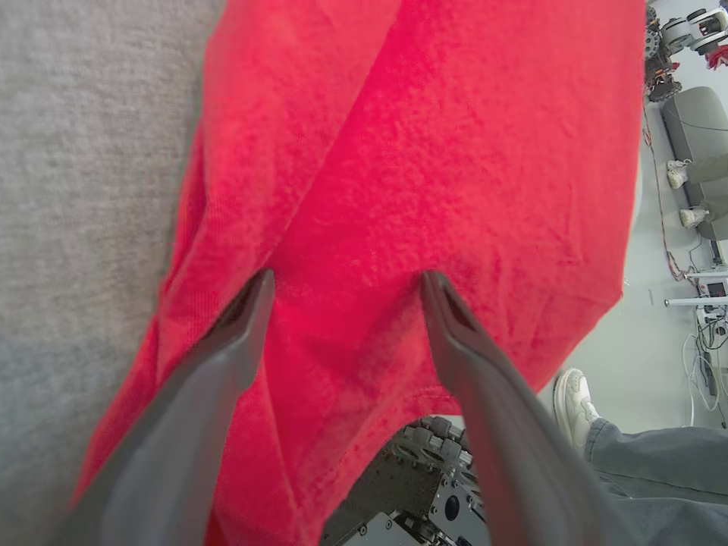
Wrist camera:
Of the pair the spot at pixel (176, 288) and the spot at pixel (688, 199), the one farther out is the spot at pixel (688, 199).
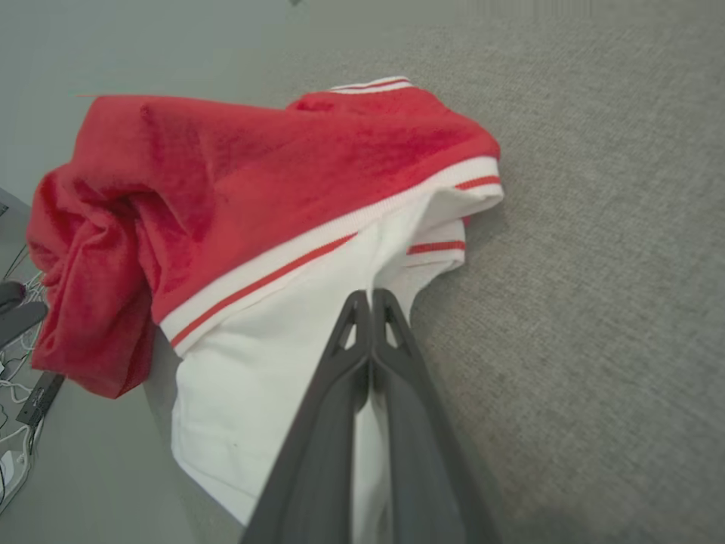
Of the pair the spot at pixel (374, 107) and the spot at pixel (260, 82), the one farther out is the spot at pixel (260, 82).
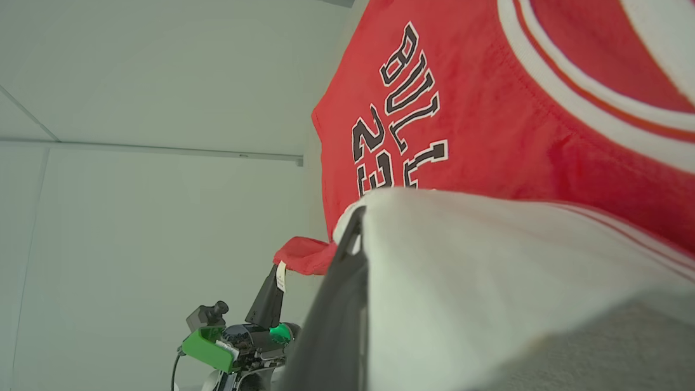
Of the pair the spot at pixel (200, 339) and the spot at pixel (328, 36), the one farther out is the spot at pixel (328, 36).
